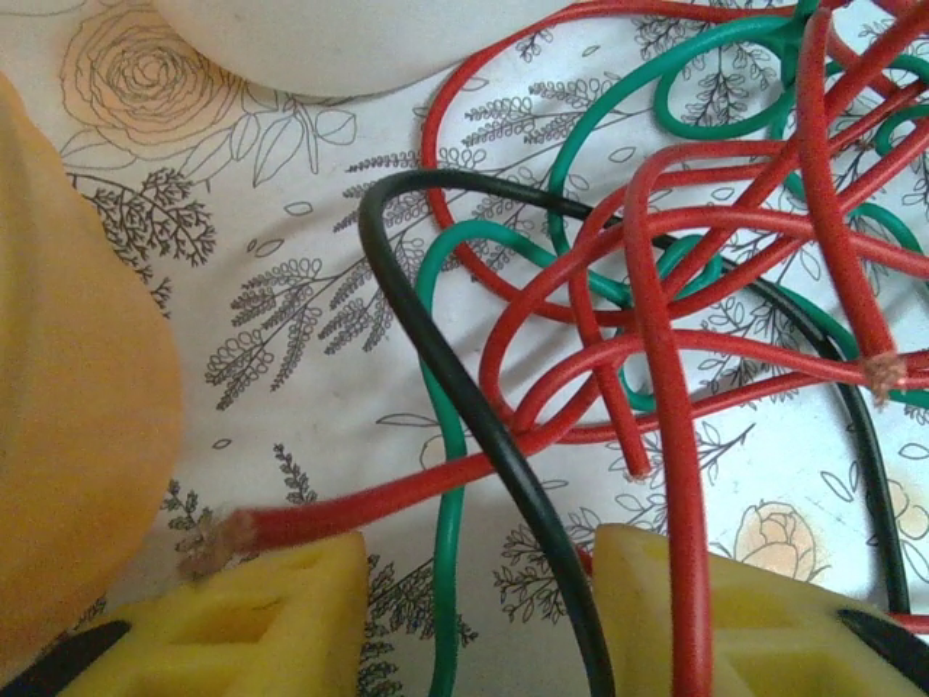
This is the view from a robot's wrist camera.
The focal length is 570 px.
### What horizontal direction, left or right, takes the orange tray near (73, 436) to the white tray near (334, 29) in this picture?
Right

### Considering only the image's vertical axis, to reach the orange tray near (73, 436), which way does the white tray near (334, 29) need to move?
Down

